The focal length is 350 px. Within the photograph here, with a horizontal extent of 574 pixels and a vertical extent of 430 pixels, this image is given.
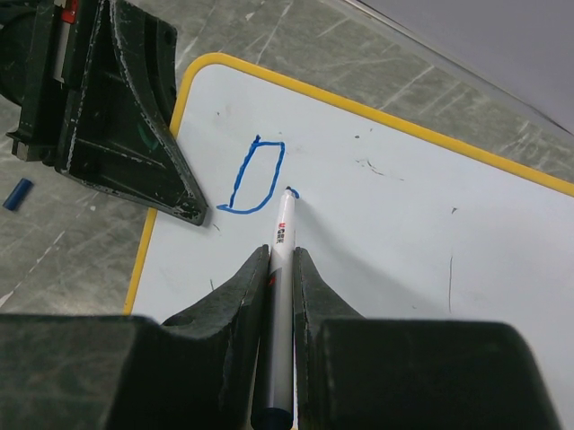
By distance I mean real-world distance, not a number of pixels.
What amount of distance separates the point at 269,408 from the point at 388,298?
13.2 cm

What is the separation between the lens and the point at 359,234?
7.66 inches

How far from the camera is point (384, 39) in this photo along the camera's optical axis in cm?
53.5

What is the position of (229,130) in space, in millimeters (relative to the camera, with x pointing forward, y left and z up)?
(198, 32, 47)

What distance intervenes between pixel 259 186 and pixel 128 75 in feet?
0.29

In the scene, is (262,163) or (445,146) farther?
(262,163)

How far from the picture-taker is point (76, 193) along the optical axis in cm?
44.7

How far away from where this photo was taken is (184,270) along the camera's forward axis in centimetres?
22.0

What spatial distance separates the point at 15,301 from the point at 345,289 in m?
0.41

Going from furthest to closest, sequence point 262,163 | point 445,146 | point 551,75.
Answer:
1. point 551,75
2. point 262,163
3. point 445,146

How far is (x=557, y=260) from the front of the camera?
0.565 ft

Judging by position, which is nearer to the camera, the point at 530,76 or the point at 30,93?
the point at 30,93

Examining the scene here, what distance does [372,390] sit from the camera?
0.098 feet

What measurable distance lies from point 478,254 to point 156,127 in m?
0.18

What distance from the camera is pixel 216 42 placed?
0.52 meters

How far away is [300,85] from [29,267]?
413 mm

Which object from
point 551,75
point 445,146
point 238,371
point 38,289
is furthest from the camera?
point 551,75

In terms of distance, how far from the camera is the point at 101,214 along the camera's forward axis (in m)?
0.44

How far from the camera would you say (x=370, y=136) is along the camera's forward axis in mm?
184

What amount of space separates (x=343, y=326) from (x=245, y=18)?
1.933 feet

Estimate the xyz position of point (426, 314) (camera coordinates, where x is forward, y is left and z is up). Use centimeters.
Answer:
(19.2, -7.7, -5.5)

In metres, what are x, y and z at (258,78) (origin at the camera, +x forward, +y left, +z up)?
(0.189, 0.015, 0.073)

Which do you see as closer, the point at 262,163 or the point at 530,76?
the point at 262,163
